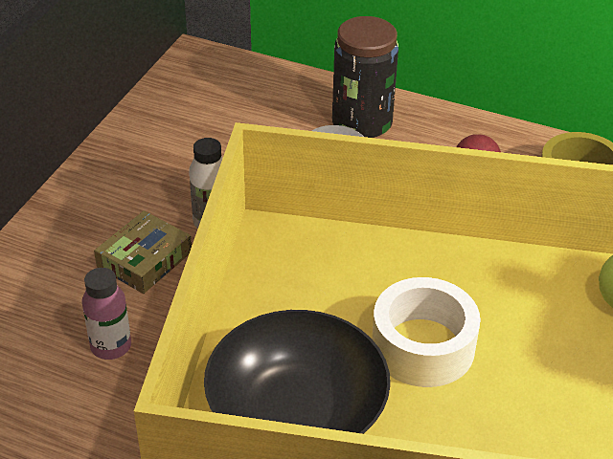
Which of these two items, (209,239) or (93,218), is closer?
(209,239)

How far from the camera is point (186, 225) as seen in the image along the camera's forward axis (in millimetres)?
1270

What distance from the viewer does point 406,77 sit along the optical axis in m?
1.778

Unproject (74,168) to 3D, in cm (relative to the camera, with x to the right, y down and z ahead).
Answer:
(-28.0, -7.3, 134.0)

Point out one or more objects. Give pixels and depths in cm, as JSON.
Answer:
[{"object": "bowl", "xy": [299, 372], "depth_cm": 110.4}, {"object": "box", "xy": [144, 251], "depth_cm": 119.9}]

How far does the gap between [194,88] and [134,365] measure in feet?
1.556

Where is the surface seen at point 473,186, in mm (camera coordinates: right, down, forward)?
(181, -46, 1207)

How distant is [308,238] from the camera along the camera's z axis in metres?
1.251

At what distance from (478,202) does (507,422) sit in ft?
0.867

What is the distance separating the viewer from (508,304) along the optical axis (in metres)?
1.181

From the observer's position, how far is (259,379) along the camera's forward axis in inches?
43.14

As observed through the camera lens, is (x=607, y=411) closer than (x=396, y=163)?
Yes

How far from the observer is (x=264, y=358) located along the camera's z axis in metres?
1.106

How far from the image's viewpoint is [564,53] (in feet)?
5.363

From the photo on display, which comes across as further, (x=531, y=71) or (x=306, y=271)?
(x=531, y=71)

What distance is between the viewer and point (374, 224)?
1.268 m

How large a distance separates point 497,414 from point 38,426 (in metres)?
0.440

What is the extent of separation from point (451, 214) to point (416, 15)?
552 mm
